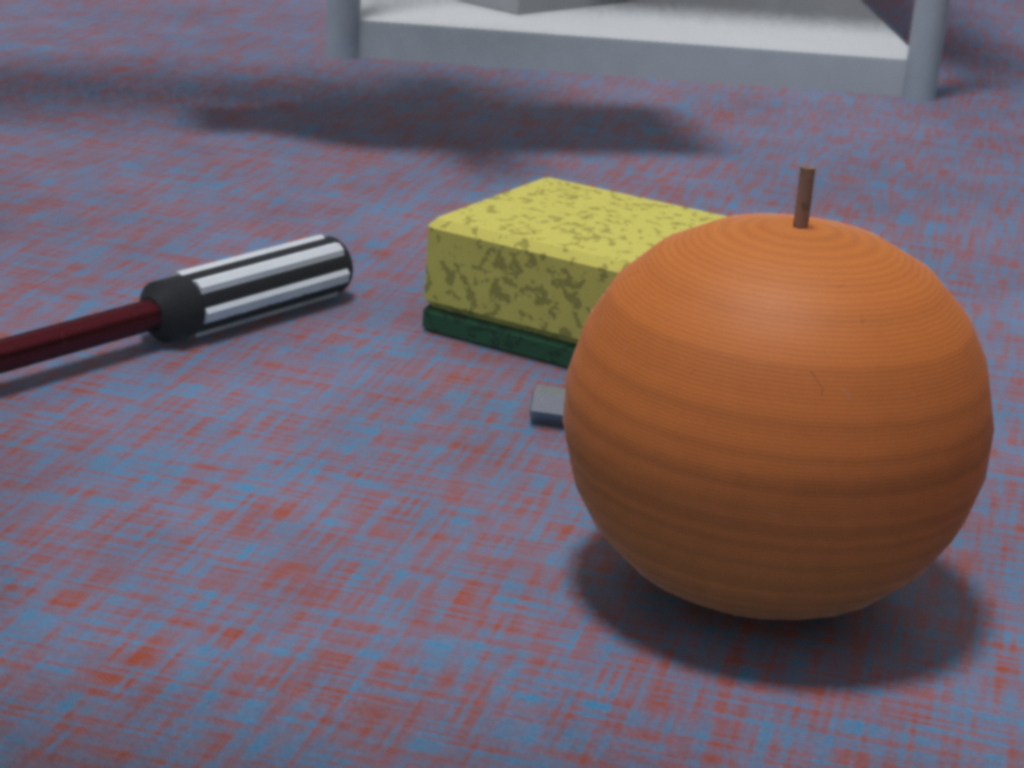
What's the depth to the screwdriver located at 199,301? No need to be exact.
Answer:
0.45 m.
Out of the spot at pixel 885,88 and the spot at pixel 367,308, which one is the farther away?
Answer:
The spot at pixel 885,88.
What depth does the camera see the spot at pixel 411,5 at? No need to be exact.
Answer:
0.80 m.
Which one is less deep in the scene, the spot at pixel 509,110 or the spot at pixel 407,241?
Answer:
The spot at pixel 407,241.
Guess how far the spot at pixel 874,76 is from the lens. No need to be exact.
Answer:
0.77 m.
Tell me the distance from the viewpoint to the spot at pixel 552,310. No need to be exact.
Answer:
0.45 m.
